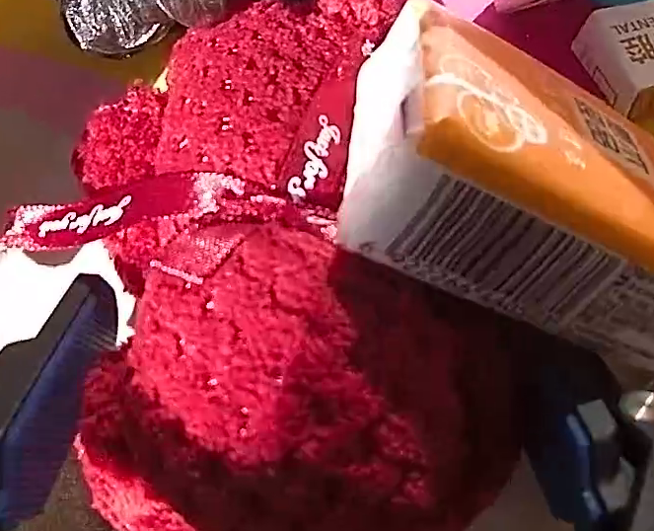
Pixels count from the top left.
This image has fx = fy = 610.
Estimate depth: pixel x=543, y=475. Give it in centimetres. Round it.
Roughly 9 centimetres

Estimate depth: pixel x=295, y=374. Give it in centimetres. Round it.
Roughly 7 centimetres

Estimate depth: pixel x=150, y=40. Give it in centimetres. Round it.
Roughly 13 centimetres

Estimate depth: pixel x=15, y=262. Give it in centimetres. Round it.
Roughly 13 centimetres

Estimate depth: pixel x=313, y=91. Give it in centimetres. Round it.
Roughly 11 centimetres

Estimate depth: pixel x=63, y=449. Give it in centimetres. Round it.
Roughly 9 centimetres

